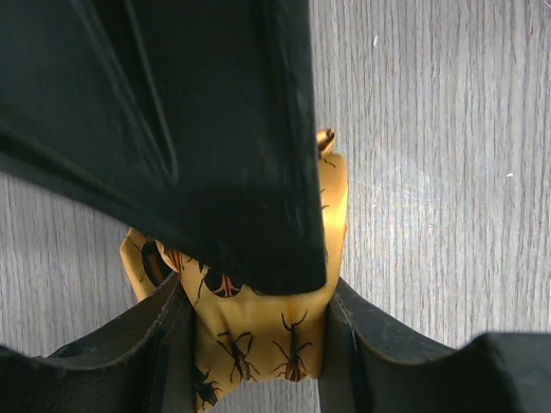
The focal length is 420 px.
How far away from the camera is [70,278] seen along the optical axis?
0.528 feet

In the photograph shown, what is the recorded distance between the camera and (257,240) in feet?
0.246

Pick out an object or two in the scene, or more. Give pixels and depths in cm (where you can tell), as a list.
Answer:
- rolled mustard-yellow fabric tie [264,348]
- wood-grain table [457,176]: 16.0 cm

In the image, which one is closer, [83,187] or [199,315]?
[83,187]

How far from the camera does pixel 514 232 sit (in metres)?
0.161

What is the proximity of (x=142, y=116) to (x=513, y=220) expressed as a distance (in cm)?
15.1

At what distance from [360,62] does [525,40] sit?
0.062m

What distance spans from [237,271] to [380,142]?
0.100 m

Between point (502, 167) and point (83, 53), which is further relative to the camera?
point (502, 167)

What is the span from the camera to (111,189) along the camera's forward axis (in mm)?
66

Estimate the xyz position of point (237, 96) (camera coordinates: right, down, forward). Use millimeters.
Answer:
(-5, -16, 60)

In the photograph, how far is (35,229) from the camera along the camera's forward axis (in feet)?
0.525

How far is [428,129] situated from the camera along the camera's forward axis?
159 mm

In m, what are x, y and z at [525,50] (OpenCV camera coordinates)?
(0.094, -0.059, 0.158)

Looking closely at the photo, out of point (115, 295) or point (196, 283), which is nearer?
point (196, 283)

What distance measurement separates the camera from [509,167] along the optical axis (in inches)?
6.31

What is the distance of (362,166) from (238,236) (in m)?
0.097

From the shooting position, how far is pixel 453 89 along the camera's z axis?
159mm
